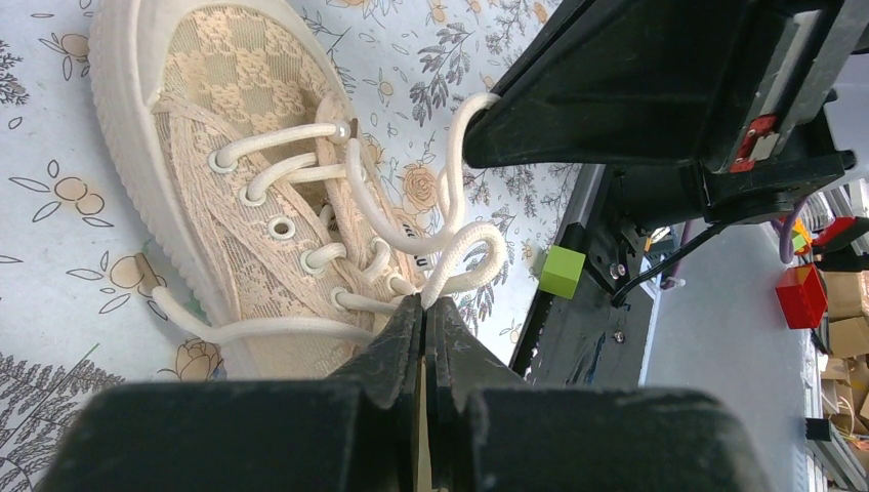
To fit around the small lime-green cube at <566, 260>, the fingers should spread 2.6 cm.
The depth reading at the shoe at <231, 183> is 14.9 cm.
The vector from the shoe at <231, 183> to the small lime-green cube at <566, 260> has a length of 23.5 cm.
